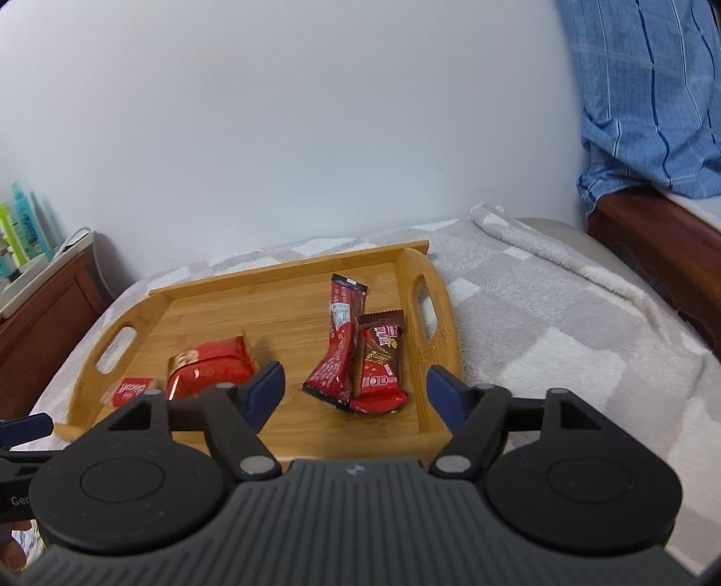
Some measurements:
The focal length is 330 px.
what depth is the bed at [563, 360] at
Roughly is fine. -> 22 cm
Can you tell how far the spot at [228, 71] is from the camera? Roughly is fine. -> 42 cm
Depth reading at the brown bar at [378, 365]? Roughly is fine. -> 23 cm
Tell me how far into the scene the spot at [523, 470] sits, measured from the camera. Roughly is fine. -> 5 cm
